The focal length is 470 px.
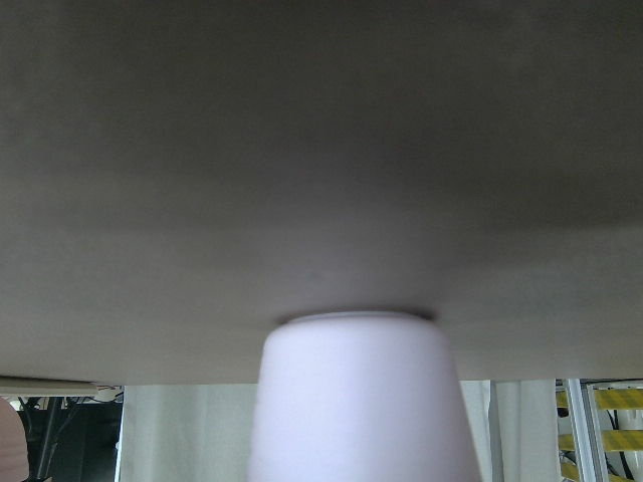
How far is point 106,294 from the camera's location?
102 millimetres

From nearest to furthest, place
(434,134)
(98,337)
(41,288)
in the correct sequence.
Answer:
1. (434,134)
2. (41,288)
3. (98,337)

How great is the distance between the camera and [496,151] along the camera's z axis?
4.6 cm

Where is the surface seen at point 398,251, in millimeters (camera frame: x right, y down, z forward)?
(12, 1, 76)

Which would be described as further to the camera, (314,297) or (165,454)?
(165,454)

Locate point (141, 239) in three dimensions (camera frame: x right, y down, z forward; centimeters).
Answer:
(-2.6, -0.1, 6.7)

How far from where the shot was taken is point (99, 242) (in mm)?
68

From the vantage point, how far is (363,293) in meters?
0.104

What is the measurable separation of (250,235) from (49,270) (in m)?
0.042

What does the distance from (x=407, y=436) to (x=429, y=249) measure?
48mm

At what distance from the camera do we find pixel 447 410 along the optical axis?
110mm

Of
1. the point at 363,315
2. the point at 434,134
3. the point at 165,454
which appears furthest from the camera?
the point at 165,454

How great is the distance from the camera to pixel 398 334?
0.116 metres

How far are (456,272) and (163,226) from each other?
0.180ft

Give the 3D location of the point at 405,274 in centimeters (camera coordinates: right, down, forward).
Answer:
(1.6, 0.6, 9.0)

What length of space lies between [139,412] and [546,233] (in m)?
1.278

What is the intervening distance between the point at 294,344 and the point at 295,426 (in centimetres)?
2.1

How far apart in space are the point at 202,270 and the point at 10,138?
0.144ft

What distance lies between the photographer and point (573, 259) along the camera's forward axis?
3.21 inches

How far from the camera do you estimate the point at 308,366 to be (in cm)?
11.3

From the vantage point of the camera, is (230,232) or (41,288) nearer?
(230,232)

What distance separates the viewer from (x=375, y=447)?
0.099 meters
